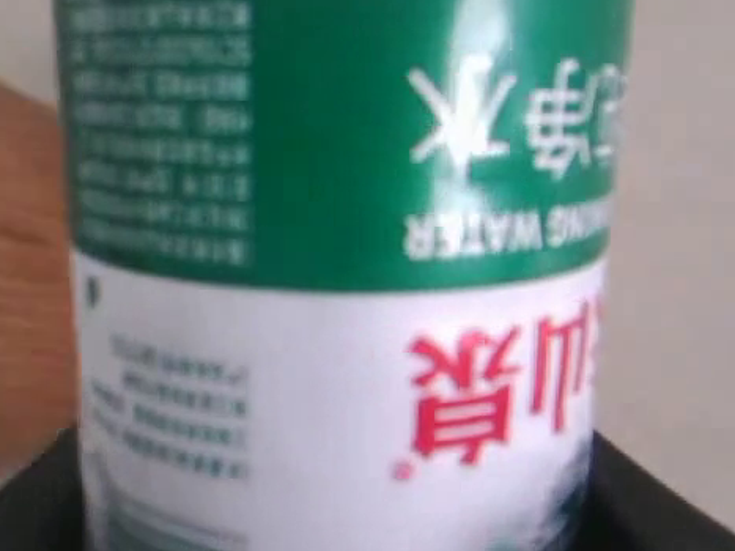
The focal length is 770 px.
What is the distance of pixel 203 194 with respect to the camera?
0.221 ft

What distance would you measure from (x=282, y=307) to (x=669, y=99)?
0.334 metres

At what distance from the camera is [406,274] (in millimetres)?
69

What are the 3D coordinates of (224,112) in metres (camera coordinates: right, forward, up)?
(-0.012, 0.065, 0.014)

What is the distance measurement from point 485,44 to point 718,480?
312 mm

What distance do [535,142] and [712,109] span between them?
31.9 centimetres

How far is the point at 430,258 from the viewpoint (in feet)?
0.227

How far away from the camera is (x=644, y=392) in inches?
13.49

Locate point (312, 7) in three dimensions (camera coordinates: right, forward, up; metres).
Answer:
(-0.004, 0.062, 0.022)

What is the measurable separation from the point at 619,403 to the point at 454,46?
0.307m

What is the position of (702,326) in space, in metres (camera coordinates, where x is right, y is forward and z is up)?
(0.142, 0.340, -0.021)

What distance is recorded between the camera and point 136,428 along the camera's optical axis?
0.250ft

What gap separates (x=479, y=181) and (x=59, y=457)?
0.201 feet

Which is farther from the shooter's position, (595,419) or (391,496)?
(595,419)

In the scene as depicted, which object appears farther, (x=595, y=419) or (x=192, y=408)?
(x=595, y=419)

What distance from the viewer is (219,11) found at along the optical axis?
0.207 feet

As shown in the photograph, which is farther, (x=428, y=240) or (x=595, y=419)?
(x=595, y=419)

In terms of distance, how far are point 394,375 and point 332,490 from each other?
0.012 metres

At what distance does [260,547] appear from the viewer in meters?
0.074

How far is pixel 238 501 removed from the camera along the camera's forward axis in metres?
0.073

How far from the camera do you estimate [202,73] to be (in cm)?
6.5
